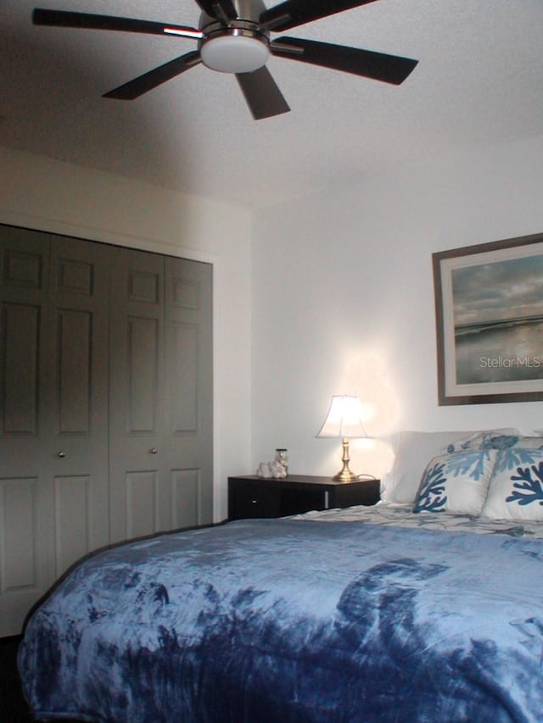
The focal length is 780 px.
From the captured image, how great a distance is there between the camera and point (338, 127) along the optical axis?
372 centimetres

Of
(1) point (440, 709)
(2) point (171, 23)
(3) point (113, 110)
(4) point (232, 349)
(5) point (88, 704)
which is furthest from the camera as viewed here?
(4) point (232, 349)

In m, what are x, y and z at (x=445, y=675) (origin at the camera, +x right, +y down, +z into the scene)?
(0.33, 0.59, 1.48)

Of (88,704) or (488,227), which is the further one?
(488,227)

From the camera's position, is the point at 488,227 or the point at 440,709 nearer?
the point at 440,709

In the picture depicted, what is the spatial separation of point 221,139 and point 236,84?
603mm

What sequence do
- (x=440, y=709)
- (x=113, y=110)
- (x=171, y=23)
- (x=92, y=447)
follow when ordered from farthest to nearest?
(x=92, y=447) → (x=113, y=110) → (x=171, y=23) → (x=440, y=709)

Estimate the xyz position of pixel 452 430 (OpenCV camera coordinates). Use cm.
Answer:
(92, 35, 396)

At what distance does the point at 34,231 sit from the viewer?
4.03m

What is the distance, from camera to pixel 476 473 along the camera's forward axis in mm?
3158

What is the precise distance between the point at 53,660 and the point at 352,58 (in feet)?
6.45

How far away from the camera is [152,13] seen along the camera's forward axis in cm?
276

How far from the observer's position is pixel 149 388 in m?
4.47

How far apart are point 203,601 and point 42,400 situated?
228 centimetres

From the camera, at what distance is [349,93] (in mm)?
3359

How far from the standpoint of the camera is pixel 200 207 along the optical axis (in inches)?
190

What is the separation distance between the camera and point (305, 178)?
447 centimetres

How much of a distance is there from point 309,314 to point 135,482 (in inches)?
56.5

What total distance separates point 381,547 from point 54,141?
2.74 metres

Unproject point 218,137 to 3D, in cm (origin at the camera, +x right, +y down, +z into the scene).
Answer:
(-26, -110, 384)

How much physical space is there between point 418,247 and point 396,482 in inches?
51.1

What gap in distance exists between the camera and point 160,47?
2.98 m
